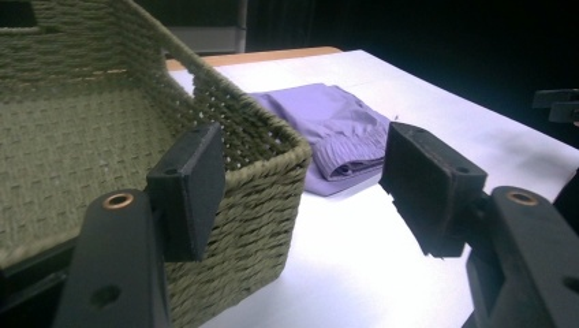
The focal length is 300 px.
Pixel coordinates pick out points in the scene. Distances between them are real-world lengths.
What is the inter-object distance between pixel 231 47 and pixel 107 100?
1.530 m

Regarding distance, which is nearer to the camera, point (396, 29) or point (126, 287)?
point (126, 287)

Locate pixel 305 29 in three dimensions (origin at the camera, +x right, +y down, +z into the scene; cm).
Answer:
(9.2, -73.6, 161.6)

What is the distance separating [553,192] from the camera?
0.374 meters

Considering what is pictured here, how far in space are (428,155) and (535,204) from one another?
27 millimetres

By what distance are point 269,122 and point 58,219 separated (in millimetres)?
185

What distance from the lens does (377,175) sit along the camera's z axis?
34.1cm

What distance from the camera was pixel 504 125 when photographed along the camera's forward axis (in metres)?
0.527

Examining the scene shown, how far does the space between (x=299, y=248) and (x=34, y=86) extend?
0.377 meters

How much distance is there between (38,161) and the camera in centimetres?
26.6

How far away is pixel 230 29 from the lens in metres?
1.696

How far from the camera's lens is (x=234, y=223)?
0.489 ft

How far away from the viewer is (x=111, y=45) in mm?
388

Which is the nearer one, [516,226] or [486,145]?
[516,226]

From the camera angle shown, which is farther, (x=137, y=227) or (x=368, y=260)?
(x=368, y=260)

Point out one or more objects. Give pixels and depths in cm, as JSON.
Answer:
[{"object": "garment", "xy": [333, 130], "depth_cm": 34.5}, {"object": "basket", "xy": [103, 137], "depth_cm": 30.9}]

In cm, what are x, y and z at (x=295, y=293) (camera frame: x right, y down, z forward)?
(0.5, 9.3, 21.3)

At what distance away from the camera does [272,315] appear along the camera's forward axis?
0.199 meters
